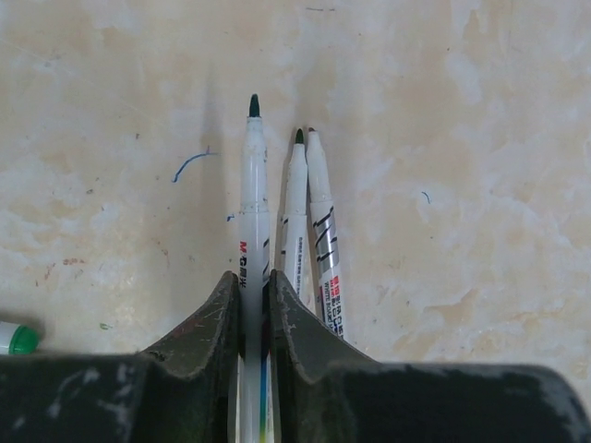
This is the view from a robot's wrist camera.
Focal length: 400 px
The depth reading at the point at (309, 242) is 17 cm.
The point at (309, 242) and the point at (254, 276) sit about 4 cm from each other.
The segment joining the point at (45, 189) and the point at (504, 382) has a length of 16 cm.
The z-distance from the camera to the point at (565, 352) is 21 cm.
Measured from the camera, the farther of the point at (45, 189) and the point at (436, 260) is the point at (436, 260).
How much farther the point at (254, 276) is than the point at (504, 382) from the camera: 10 cm.
